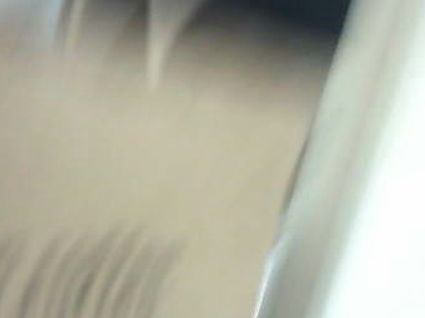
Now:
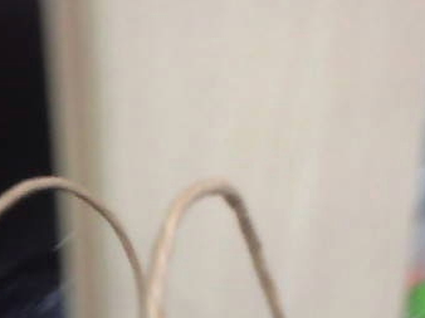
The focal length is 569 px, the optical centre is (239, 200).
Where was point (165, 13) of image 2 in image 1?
out of view
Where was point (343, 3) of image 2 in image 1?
out of view
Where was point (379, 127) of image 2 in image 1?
out of view
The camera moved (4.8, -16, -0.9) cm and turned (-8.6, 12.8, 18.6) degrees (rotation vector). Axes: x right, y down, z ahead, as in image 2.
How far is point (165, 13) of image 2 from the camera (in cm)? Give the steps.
In image 1: out of view, so can't triangulate
Estimated depth ≈ 23.1 cm
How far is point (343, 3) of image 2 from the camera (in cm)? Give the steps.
In image 1: out of view, so can't triangulate
Estimated depth ≈ 28.5 cm
